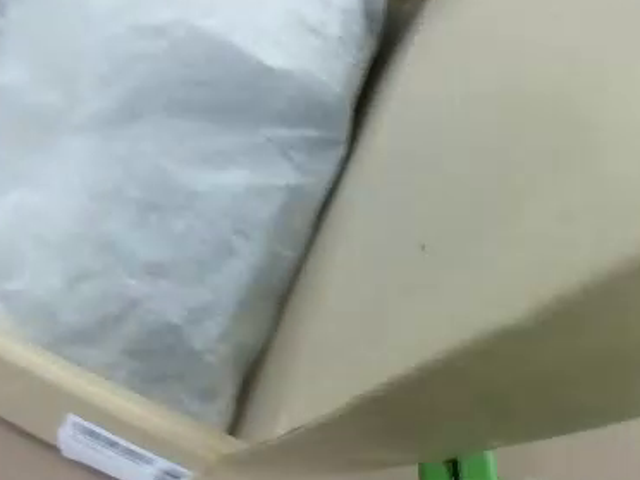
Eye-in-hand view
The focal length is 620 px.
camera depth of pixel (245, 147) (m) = 0.286
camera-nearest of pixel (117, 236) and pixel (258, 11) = pixel (117, 236)
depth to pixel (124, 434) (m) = 0.189
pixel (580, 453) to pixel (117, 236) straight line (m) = 0.355
